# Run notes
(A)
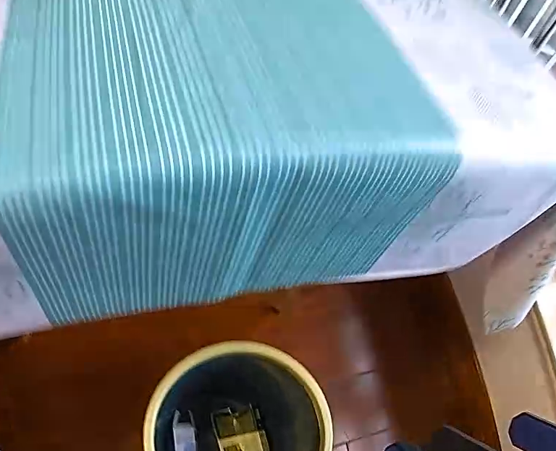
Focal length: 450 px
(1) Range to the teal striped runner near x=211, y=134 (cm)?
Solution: That's 18 centimetres.
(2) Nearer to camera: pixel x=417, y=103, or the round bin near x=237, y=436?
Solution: pixel x=417, y=103
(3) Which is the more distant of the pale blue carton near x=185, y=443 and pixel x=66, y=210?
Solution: It would be the pale blue carton near x=185, y=443.
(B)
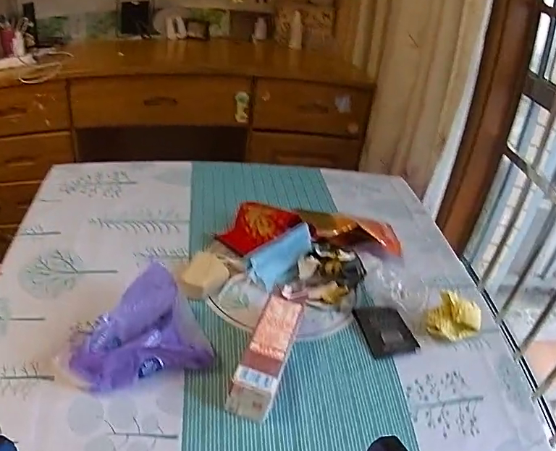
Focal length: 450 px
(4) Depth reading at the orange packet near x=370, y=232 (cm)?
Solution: The camera is 59 centimetres from the orange packet near x=370, y=232.
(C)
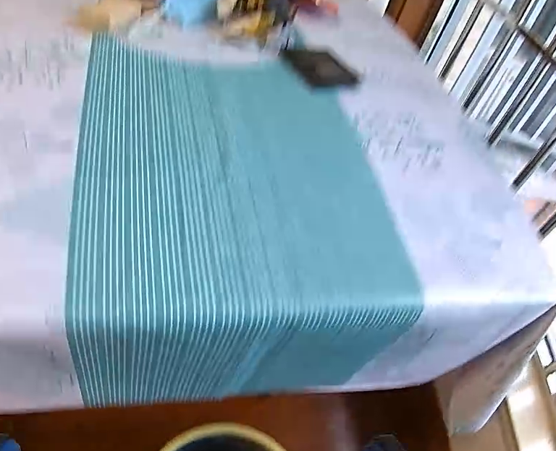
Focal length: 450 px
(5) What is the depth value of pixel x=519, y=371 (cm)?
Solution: It's roughly 41 centimetres from the lens.
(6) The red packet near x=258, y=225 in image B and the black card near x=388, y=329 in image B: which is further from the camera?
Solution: The red packet, I'd say.
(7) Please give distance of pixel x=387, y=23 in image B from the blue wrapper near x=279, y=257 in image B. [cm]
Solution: They're about 82 centimetres apart.
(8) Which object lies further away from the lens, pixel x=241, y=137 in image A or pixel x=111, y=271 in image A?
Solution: Pixel x=111, y=271 in image A, I'd say.
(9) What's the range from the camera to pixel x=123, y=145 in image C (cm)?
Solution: Approximately 30 centimetres.
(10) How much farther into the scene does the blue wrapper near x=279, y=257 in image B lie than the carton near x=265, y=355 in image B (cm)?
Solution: Roughly 15 centimetres.
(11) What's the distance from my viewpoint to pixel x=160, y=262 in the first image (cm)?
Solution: Looks like 22 centimetres.
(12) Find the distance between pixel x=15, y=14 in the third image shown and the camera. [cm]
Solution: Roughly 40 centimetres.
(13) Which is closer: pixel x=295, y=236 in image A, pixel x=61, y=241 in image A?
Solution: That's pixel x=61, y=241 in image A.
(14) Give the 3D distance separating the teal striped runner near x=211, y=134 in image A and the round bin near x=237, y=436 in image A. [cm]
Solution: My estimate is 64 centimetres.
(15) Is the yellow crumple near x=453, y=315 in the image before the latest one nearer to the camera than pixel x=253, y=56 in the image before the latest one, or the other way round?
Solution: The nearer one is the yellow crumple near x=453, y=315 in the image before the latest one.
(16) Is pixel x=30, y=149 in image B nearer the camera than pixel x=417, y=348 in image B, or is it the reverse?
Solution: Pixel x=417, y=348 in image B is the nearer one.
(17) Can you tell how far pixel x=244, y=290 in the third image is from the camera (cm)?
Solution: Pixel x=244, y=290 in the third image sits about 26 centimetres away.
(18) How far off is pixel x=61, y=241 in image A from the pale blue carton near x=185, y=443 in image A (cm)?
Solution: Looks like 59 centimetres.
